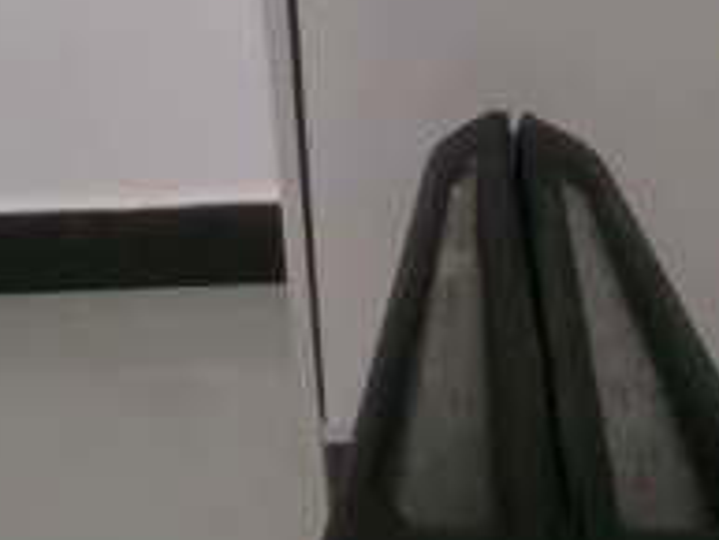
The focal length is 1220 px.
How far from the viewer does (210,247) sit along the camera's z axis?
3.285 ft

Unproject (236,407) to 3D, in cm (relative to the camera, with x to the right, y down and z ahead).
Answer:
(-9.2, 10.3, 93.6)

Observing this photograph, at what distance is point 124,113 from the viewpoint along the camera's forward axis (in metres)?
0.930

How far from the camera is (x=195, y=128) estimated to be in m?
0.941

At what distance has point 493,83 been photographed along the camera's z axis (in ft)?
1.800

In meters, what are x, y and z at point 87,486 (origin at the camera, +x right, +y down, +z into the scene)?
(-0.194, 0.154, 0.897)

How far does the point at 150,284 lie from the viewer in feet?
3.345

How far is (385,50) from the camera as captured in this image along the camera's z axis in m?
0.533

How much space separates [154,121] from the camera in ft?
3.074

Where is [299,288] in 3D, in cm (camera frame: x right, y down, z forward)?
(-3.0, 0.9, 62.1)

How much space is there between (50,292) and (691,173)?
23.55 inches

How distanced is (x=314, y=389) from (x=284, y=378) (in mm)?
278

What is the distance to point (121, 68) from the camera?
2.967ft

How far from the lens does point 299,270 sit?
61.2cm
